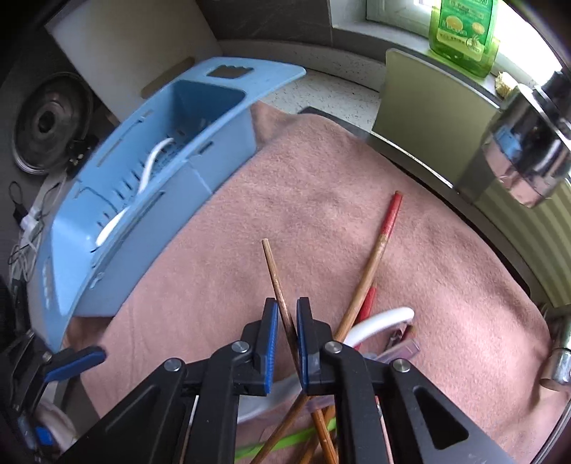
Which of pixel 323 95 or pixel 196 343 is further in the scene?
pixel 323 95

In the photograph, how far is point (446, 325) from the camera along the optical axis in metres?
0.113

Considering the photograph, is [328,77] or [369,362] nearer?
[369,362]

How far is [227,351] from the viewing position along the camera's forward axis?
74 mm

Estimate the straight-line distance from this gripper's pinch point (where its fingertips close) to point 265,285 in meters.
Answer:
0.025

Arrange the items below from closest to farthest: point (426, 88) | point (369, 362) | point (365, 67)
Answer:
1. point (369, 362)
2. point (426, 88)
3. point (365, 67)

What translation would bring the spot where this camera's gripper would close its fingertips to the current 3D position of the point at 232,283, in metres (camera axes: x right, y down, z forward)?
(-0.039, -0.011, 0.022)

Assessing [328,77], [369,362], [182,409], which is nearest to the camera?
[182,409]

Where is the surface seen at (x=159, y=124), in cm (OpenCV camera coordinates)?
(-17.1, -16.6, 22.5)

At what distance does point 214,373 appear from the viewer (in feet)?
0.203

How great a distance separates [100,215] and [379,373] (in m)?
0.355

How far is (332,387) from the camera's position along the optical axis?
6.5cm

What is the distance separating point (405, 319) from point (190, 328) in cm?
14.7

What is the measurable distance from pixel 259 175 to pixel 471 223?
20.8cm

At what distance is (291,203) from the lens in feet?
0.540

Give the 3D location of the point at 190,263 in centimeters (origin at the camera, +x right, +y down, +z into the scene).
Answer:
(-7.8, 1.3, 16.4)

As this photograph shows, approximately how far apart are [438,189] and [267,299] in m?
0.190

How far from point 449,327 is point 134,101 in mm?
577

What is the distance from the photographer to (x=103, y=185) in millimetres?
210

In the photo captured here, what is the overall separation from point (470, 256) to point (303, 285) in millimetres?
130

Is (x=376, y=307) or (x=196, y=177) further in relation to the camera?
(x=196, y=177)

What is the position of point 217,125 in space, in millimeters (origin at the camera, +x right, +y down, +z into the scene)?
(-50, -87, 135)

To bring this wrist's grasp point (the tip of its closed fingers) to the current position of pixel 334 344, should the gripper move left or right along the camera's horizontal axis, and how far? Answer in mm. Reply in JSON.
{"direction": "right", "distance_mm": 17}

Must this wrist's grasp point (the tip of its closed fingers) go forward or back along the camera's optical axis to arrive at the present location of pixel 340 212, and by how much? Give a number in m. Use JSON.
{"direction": "forward", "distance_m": 0.023}

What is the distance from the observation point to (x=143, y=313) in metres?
0.157

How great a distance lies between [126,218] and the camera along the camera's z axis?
12.1 cm

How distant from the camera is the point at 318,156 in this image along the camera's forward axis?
17.7 cm
